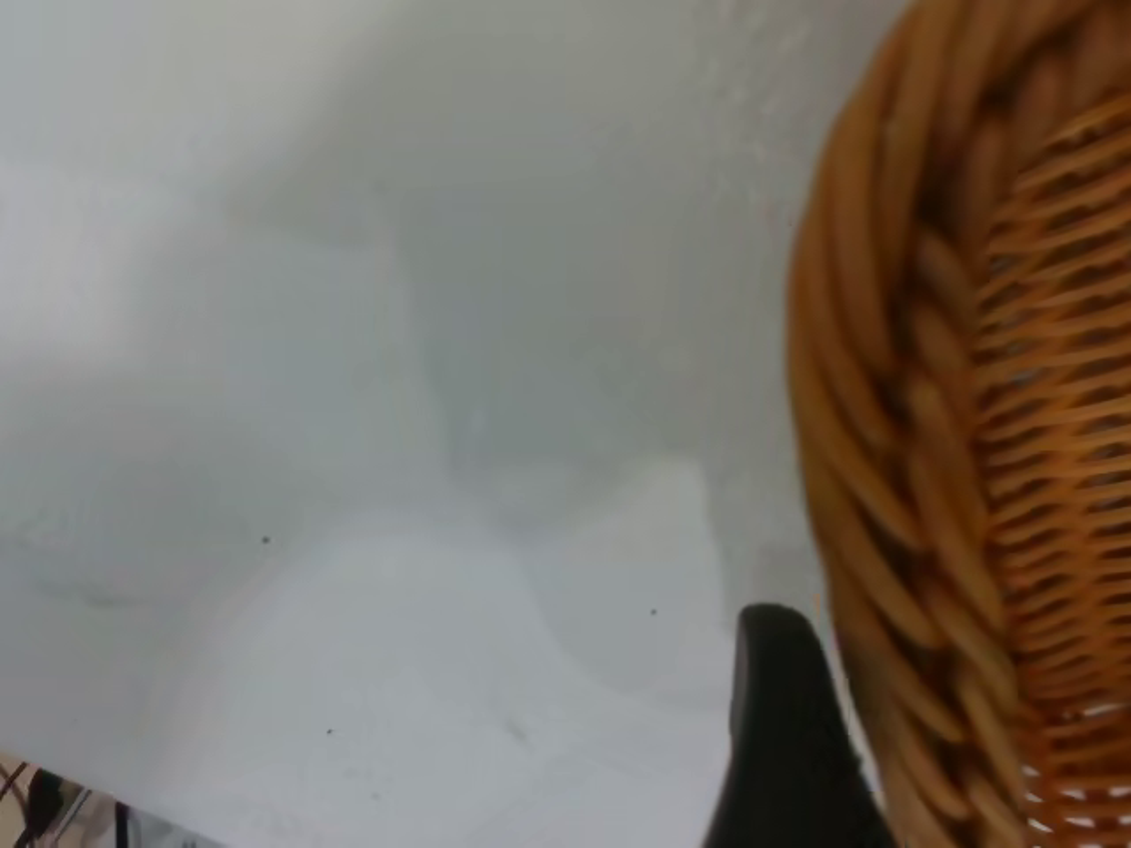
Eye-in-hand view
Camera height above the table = 0.19 m
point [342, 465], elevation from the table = 0.00 m
